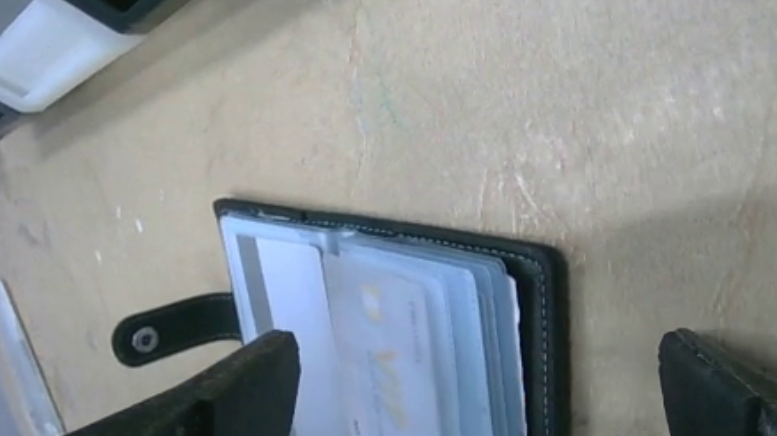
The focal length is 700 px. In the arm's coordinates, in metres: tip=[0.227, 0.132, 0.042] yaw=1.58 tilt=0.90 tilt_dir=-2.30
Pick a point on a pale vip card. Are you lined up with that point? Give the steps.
Pale vip card: at (378, 309)
Spot straight below the gripper: (551, 310)
Error right in the picture ≈ -0.055 m
Error up in the picture ≈ -0.011 m
Picture right, in the arm's axes = (cos(yaw), sin(yaw)) = (cos(1.58), sin(1.58)) = (-0.009, 1.000)
Picture up, in the arm's axes = (-sin(yaw), cos(yaw)) = (-1.000, -0.009)
Move = error right · picture right + error up · picture up = -0.055 · (-0.009, 1.000) + (-0.011) · (-1.000, -0.009) = (0.011, -0.055) m
Goal = tip + move = (0.227, 0.132) + (0.011, -0.055) = (0.238, 0.077) m
Length of the move = √(0.011² + (-0.055)²) = 0.056 m
Lined up (within 0.02 m)? 0.056 ≥ 0.02, so no
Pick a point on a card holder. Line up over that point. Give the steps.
Card holder: at (197, 321)
Spot straight below the gripper: (551, 310)
Error right in the picture ≈ -0.164 m
Error up in the picture ≈ -0.045 m
Picture right, in the arm's axes = (cos(yaw), sin(yaw)) = (cos(1.58), sin(1.58)) = (-0.009, 1.000)
Picture up, in the arm's axes = (-sin(yaw), cos(yaw)) = (-1.000, -0.009)
Move = error right · picture right + error up · picture up = -0.164 · (-0.009, 1.000) + (-0.045) · (-1.000, -0.009) = (0.046, -0.164) m
Goal = tip + move = (0.227, 0.132) + (0.046, -0.164) = (0.273, -0.032) m
Length of the move = √(0.046² + (-0.164)²) = 0.170 m
Lined up before moving (within 0.02 m)? 0.170 ≥ 0.02, so no
